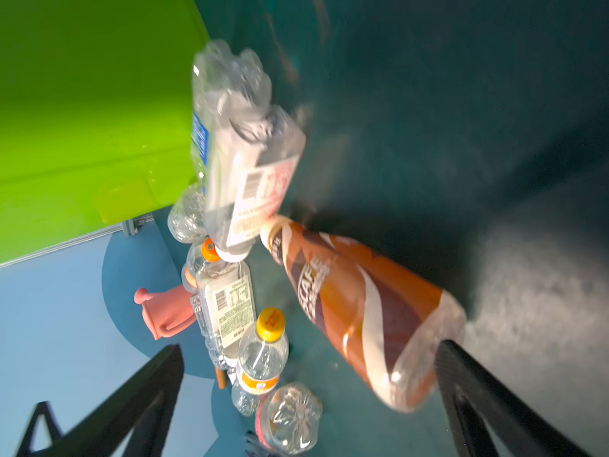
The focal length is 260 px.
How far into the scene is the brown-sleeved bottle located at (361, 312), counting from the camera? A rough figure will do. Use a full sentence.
From where the picture was taken, the brown-sleeved bottle located at (361, 312) is about 0.13 m away.
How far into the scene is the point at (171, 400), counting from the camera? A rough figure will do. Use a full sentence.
From where the picture was taken, the point at (171, 400) is about 0.09 m away.
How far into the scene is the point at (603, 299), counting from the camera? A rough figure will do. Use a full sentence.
From where the picture was taken, the point at (603, 299) is about 0.10 m away.
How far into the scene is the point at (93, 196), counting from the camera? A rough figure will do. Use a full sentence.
From where the picture was taken, the point at (93, 196) is about 0.25 m away.
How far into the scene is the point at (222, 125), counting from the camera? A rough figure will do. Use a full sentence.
From where the picture was taken, the point at (222, 125) is about 0.18 m away.
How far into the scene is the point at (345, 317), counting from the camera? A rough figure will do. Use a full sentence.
From where the picture was taken, the point at (345, 317) is about 0.13 m away.
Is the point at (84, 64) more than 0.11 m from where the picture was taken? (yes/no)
Yes
